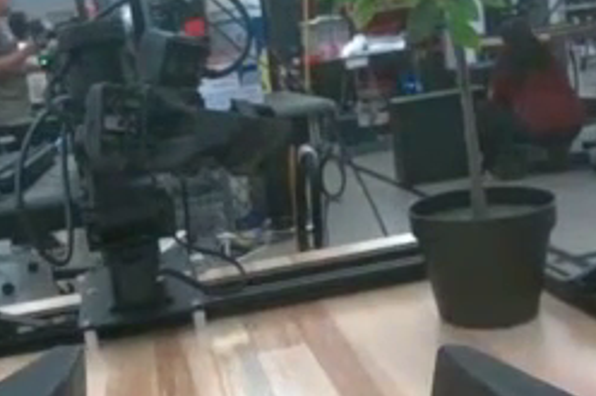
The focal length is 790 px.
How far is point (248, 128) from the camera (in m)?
0.593
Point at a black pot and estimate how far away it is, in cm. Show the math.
Position in the image: (486, 253)
Endpoints: (424, 258), (544, 258)
Size in the image = 544 - 424 = 120 px
Real size ~ 9.2 cm
Depth = focal length * real size / size in the image = 790 * 9.2 / 120 = 60.6 cm
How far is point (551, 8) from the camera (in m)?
4.198
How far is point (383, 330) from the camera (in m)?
0.674
